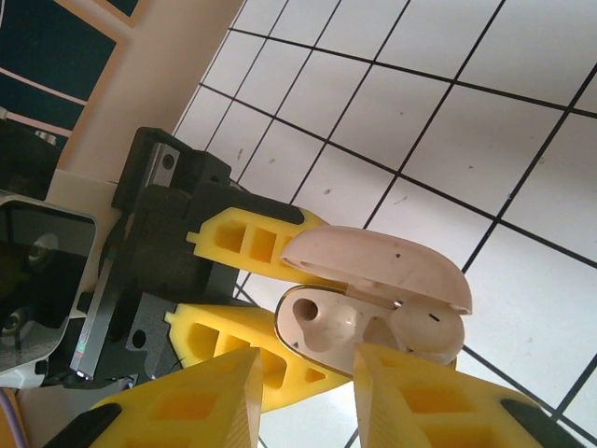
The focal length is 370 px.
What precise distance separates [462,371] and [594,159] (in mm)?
185

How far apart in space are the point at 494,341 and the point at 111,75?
2.085 feet

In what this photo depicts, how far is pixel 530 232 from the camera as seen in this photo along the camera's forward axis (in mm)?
279

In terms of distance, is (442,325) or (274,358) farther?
(274,358)

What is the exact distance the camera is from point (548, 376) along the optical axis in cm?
25.1

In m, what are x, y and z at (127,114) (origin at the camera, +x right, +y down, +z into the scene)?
(-0.292, -0.194, 0.625)

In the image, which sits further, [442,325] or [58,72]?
[58,72]

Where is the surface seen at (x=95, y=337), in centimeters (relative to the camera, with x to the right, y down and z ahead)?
(-7.1, 3.8, 12.8)

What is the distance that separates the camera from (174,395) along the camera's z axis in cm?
7.0

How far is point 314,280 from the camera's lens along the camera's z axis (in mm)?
119

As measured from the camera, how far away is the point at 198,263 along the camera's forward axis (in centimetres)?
15.3

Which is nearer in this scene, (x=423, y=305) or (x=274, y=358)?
(x=423, y=305)

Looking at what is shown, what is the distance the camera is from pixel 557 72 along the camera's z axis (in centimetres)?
29.5

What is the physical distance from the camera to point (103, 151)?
629 mm

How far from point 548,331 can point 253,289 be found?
0.935 feet

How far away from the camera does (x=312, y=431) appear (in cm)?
34.3

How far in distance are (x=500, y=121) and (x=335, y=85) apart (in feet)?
0.630

